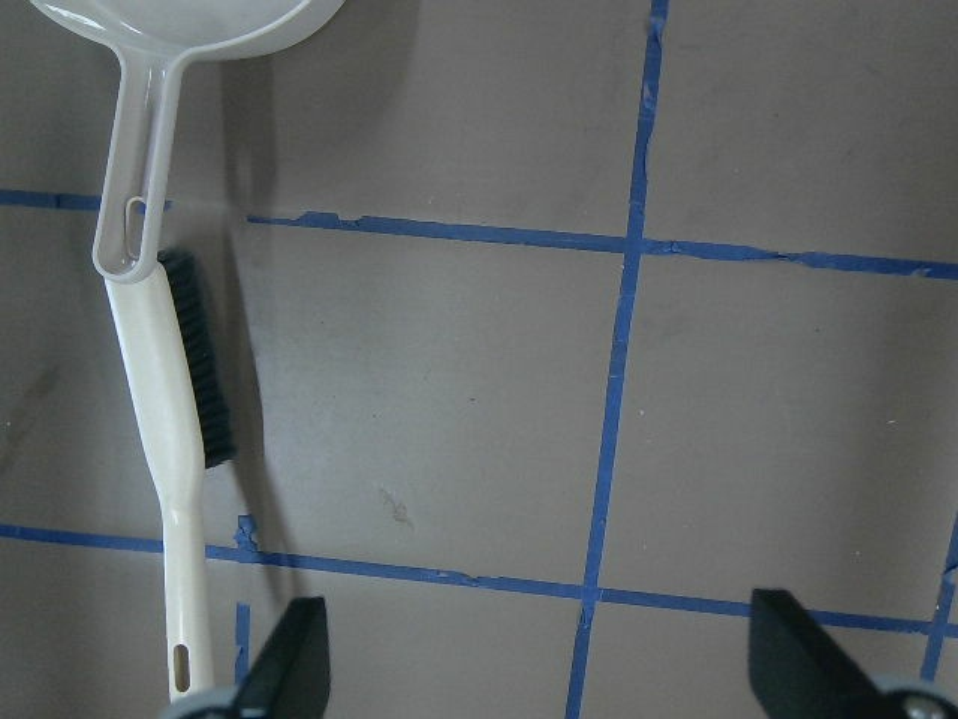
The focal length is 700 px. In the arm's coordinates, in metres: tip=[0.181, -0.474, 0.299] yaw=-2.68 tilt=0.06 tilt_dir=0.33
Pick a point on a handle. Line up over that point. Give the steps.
Handle: at (144, 120)
Where the gripper would land: (530, 399)
Gap right in the picture ≈ -0.208 m
Gap up in the picture ≈ 0.170 m
Picture right, in the arm's axes = (cos(yaw), sin(yaw)) = (cos(-2.68), sin(-2.68)) = (-0.895, -0.445)
Picture up, in the arm's axes = (-sin(yaw), cos(yaw)) = (0.445, -0.895)
Move = gap right × picture right + gap up × picture up = -0.208 × (-0.895, -0.445) + 0.170 × (0.445, -0.895) = (0.262, -0.060) m
Goal = tip + move = (0.181, -0.474) + (0.262, -0.060) = (0.443, -0.534) m
Distance to move = √(0.262² + (-0.060)²) = 0.269 m
Lined up to begin with (within 0.02 m)? 0.269 ≥ 0.02, so no
